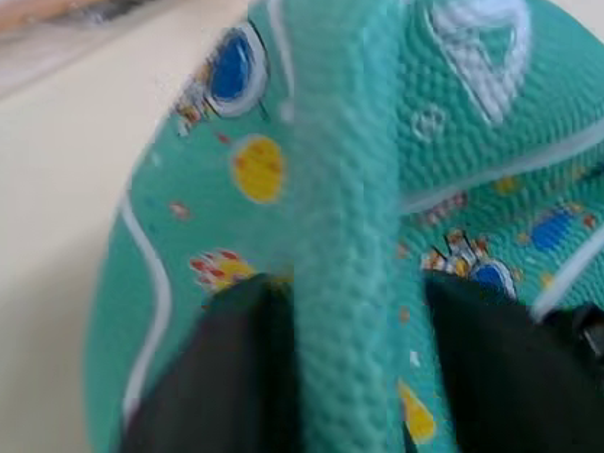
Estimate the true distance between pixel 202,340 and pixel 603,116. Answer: 97 millimeters
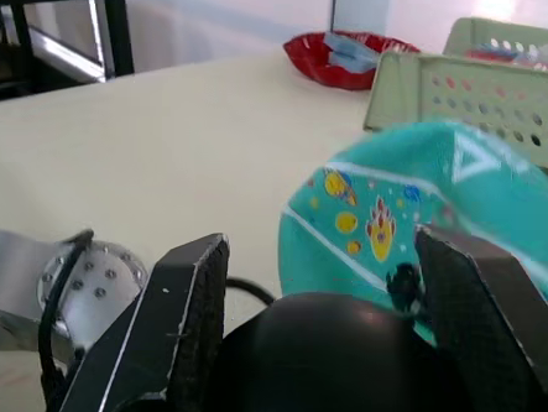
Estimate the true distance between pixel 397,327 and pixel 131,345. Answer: 45 millimeters
